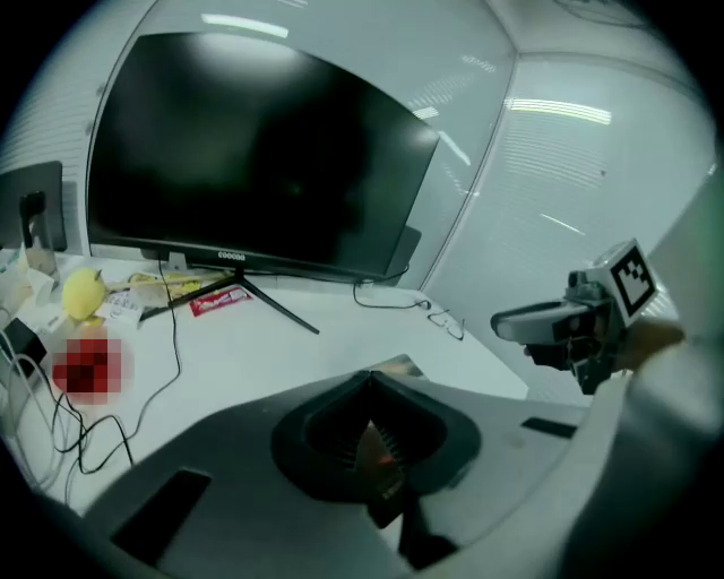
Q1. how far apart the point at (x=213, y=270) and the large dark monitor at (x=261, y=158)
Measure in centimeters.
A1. roughly 27.8 cm

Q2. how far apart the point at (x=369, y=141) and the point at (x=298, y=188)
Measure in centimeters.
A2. roughly 14.6 cm

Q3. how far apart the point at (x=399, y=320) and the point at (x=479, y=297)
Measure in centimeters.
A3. roughly 39.1 cm

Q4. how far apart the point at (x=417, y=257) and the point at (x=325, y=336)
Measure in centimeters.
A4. roughly 54.6 cm

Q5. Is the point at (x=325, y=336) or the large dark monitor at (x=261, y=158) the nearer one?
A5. Looks like the large dark monitor at (x=261, y=158).

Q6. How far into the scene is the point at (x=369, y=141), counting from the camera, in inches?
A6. Roughly 9.4 in.

